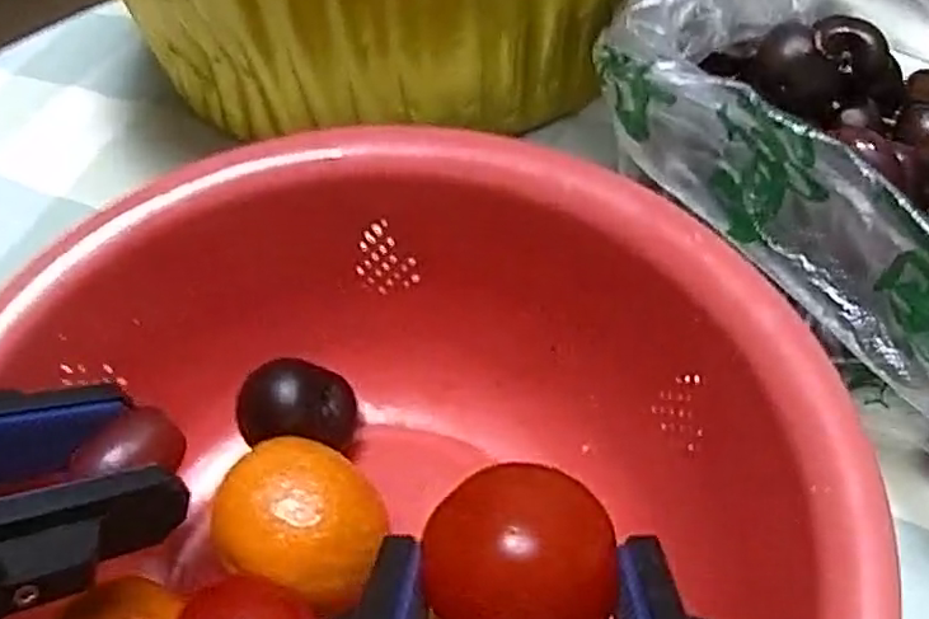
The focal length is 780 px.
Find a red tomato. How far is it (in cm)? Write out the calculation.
Location: (517, 562)
Edges: (422, 564), (617, 564)
Size in the image = 617 - 422 = 195 px
Real size: about 3.0 cm
Depth = focal length * real size / size in the image = 780 * 3.0 / 195 = 12.0 cm
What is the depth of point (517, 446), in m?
0.191
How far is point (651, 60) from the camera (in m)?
0.180
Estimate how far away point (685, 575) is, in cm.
15.7
